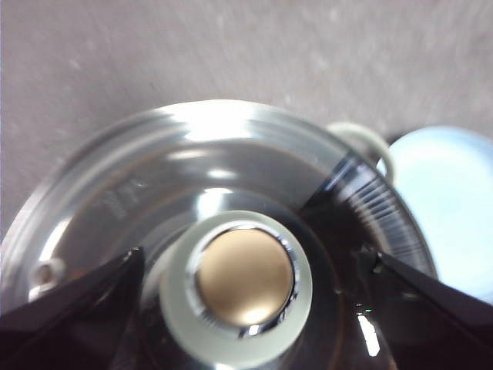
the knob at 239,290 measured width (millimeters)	38
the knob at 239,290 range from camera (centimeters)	13.4
